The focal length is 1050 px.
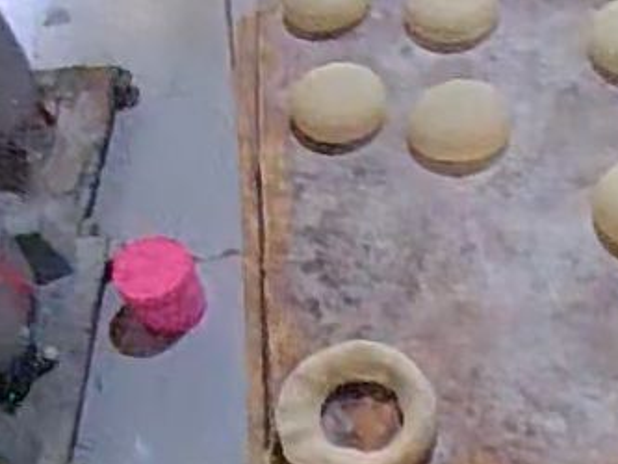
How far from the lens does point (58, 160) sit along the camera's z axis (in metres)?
2.063

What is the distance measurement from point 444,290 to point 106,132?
164.5 centimetres

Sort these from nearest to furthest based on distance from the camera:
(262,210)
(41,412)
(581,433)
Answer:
1. (581,433)
2. (262,210)
3. (41,412)

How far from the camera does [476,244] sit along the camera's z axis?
594 mm

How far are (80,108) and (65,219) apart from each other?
28.0cm

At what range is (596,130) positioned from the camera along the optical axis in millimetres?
625

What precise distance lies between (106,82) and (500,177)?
5.749 feet

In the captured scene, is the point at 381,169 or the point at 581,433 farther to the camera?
the point at 381,169

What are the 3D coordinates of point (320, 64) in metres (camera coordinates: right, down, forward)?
(0.008, -0.110, 0.702)

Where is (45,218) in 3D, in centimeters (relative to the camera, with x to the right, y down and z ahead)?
(-45.5, -2.3, 192.6)

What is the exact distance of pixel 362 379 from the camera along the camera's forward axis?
0.544 metres

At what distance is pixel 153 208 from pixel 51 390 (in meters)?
0.446

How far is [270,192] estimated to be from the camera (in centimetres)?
64.5

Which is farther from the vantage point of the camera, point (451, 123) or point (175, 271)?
point (175, 271)

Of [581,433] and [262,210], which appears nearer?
[581,433]

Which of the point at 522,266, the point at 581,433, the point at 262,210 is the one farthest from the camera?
the point at 262,210

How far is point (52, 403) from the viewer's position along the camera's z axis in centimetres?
181.4

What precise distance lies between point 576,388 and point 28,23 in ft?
7.006

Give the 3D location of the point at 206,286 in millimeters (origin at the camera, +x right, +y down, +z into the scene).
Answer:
(-175, 96, 1879)

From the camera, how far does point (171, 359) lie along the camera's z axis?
1.841m

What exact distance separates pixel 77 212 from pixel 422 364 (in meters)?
1.540

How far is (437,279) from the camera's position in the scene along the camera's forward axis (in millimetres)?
584

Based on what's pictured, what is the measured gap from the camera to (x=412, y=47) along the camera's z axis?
70.1 cm
